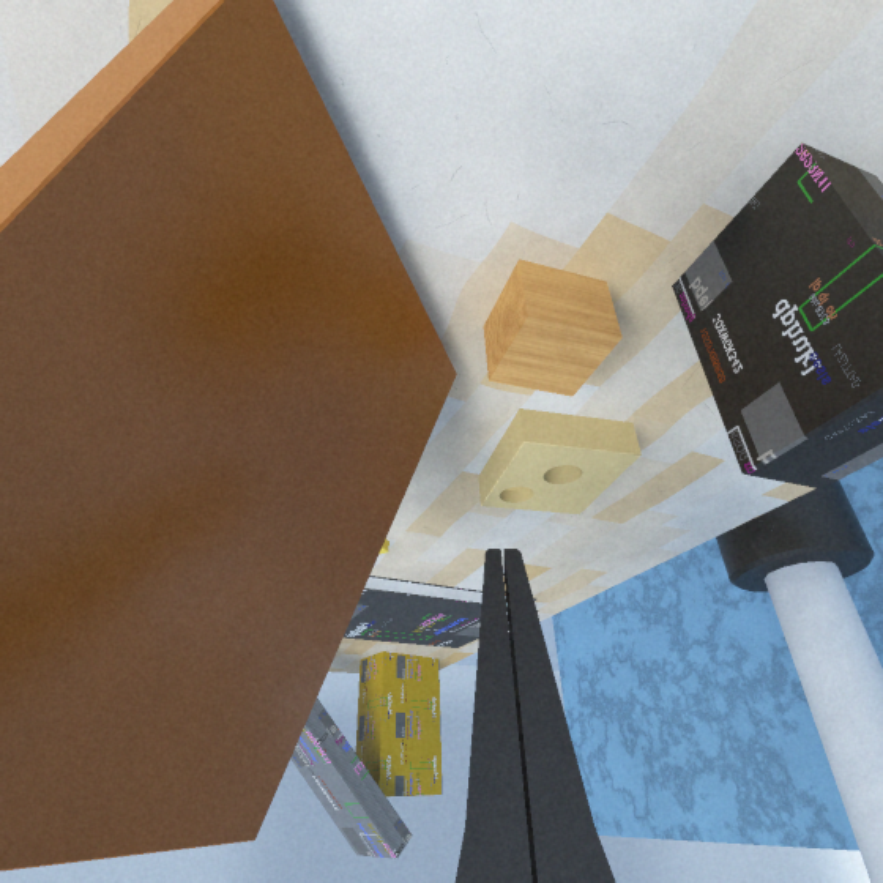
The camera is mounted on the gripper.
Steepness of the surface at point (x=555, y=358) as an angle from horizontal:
0 degrees
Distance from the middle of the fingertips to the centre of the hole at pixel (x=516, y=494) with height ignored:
111 mm
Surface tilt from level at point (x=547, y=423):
90 degrees
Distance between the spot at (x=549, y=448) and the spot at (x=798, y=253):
120 mm
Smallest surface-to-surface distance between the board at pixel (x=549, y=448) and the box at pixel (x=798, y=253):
75 mm
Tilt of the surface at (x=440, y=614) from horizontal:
0 degrees
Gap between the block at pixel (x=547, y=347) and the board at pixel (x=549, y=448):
43 mm
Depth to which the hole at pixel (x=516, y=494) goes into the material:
7 mm
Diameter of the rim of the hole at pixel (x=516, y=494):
17 mm
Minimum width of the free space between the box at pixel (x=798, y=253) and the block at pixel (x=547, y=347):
23 mm
